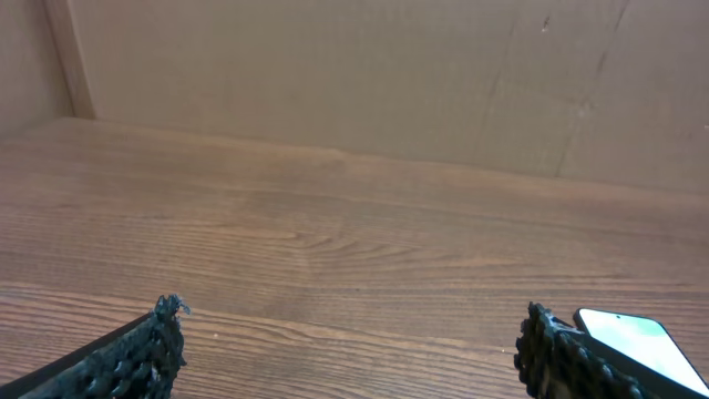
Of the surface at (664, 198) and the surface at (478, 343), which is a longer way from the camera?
the surface at (664, 198)
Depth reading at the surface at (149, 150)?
around 55.3 centimetres
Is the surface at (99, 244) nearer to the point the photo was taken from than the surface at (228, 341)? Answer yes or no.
no
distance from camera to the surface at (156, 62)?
around 58.0 centimetres
